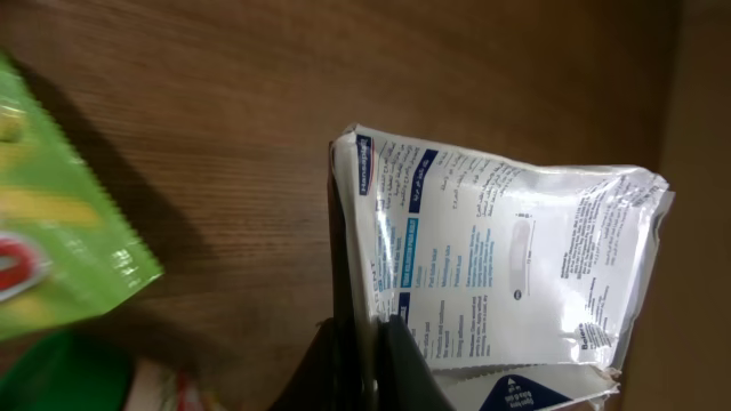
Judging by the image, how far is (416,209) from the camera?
109 mm

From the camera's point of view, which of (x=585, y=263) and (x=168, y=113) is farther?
(x=168, y=113)

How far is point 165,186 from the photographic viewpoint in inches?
6.76

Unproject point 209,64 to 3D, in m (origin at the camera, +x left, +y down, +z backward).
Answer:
(0.076, -0.068, -0.178)

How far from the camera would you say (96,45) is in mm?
151

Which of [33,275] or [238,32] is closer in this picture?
[33,275]

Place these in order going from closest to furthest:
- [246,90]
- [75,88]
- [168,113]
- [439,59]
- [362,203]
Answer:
[362,203] < [75,88] < [168,113] < [246,90] < [439,59]

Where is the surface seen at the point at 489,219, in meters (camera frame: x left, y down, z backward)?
(-0.040, 0.004, -0.119)

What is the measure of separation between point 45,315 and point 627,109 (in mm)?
627

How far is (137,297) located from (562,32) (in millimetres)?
432

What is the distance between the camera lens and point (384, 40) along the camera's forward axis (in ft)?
0.79

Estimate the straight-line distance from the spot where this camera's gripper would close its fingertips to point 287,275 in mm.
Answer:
129

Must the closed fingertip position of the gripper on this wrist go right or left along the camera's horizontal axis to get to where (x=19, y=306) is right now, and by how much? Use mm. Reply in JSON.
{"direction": "left", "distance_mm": 110}

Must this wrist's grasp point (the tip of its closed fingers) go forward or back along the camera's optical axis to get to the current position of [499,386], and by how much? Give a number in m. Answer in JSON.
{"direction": "forward", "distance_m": 0.020}

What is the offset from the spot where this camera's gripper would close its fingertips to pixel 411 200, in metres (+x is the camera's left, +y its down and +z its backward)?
(-0.014, -0.035, -0.014)

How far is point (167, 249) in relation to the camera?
175mm

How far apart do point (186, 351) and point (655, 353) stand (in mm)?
692

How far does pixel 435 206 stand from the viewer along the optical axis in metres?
0.11

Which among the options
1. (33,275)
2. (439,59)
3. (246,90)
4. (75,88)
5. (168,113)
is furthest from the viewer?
(439,59)

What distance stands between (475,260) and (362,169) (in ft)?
0.16

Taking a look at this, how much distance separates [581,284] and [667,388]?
24.89 inches

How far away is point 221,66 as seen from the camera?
0.18 meters

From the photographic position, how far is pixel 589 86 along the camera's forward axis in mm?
429

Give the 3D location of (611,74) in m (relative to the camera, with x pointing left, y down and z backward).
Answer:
(-0.309, -0.166, -0.462)

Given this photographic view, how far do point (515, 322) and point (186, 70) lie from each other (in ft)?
0.57

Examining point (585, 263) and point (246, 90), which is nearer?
point (585, 263)

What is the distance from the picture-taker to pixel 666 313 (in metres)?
0.57
